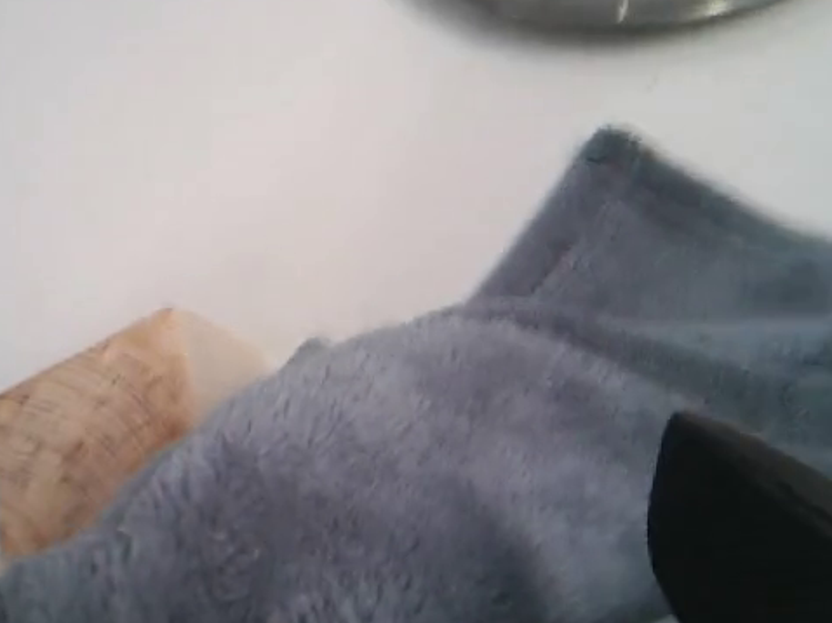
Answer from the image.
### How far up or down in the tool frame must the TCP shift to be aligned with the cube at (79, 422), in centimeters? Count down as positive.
7.3

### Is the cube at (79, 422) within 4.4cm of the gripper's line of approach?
No.

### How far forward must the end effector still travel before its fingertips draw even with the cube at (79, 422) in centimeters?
15.1

